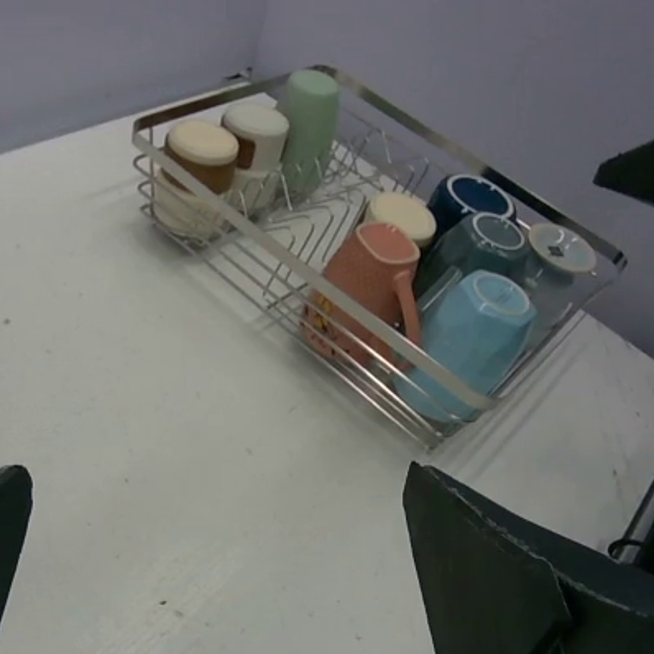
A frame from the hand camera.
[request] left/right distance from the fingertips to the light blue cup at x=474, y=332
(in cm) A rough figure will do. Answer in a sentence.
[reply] The lateral shift required before the jaws line up with the light blue cup at x=474, y=332 is 18 centimeters right.
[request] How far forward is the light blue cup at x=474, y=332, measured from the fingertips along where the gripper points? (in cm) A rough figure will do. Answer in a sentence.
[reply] Along the gripper's pointing direction, the light blue cup at x=474, y=332 lies ahead of the fingertips by 28 centimeters.
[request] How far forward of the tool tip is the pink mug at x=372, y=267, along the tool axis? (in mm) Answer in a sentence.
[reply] Ignoring sideways offset, the pink mug at x=372, y=267 is ahead of the fingertips along the tool axis by 328 millimeters.
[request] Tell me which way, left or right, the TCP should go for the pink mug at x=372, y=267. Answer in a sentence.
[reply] To line up with the pink mug at x=372, y=267, the gripper must shift right.
